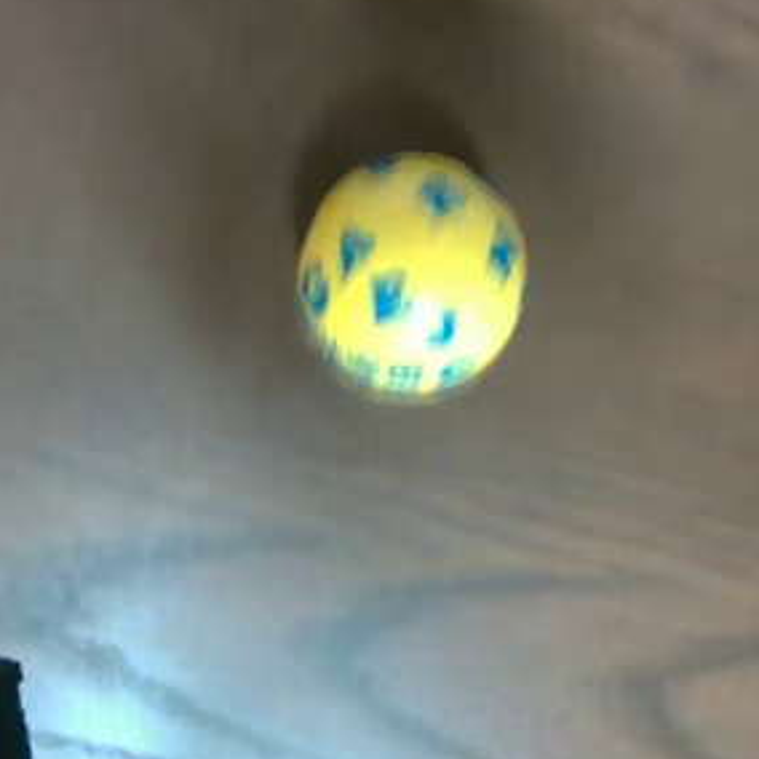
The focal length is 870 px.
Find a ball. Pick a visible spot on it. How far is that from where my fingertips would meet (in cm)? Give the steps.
Where the fingertips would meet: at (419, 706), depth ≈ 9.5 cm
Ball: at (412, 263), depth ≈ 22.2 cm
Forward = object depth - fingertip depth = 22.2 - 9.5 = 12.7 cm
Right of the fingertips ≈ -0.3 cm
Down from the fingertips ≈ -6.9 cm
Distance = √(forward² + right² + down²) = √(12.7² + (-0.3)² + (-6.9)²) = 14.5 cm
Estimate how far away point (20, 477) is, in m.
0.26
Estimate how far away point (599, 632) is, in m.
0.30
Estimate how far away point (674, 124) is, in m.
0.30
